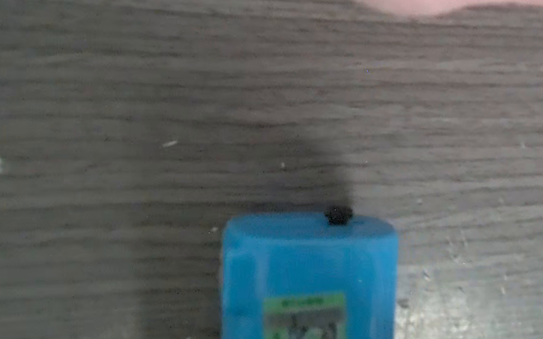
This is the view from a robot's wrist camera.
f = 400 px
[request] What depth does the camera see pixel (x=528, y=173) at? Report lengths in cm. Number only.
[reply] 10.4
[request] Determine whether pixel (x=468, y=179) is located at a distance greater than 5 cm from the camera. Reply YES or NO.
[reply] YES
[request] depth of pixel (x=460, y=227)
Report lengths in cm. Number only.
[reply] 10.5
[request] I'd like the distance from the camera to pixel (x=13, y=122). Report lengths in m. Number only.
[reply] 0.091
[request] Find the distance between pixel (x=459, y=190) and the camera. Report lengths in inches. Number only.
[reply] 4.1
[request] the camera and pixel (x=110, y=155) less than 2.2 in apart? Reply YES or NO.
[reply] NO
